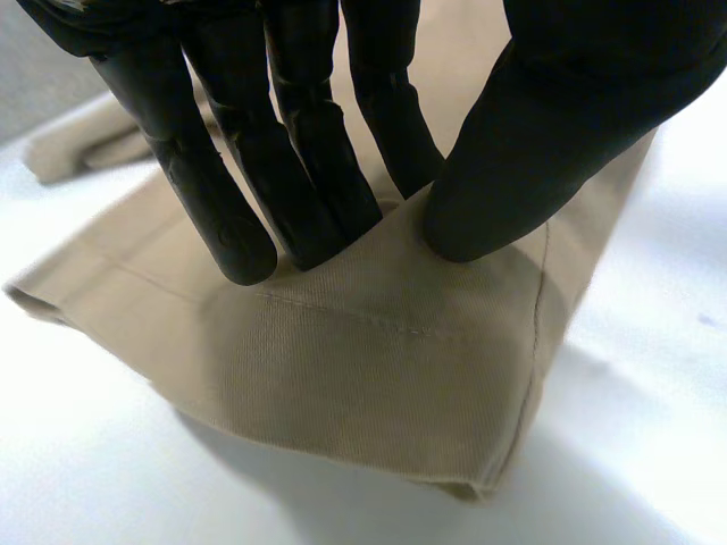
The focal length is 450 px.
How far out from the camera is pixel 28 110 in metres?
0.618

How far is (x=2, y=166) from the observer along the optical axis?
1.663 feet

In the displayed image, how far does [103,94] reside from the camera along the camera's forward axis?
658 millimetres

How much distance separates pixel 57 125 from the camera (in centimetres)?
61.3

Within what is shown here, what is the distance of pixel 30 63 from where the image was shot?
60.0 cm
